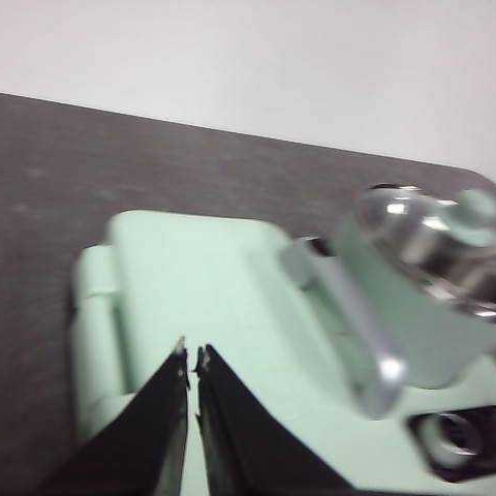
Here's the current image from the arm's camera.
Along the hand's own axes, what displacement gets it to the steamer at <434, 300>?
165 mm right, 77 mm down, 188 mm forward

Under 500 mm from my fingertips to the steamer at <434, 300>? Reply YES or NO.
YES

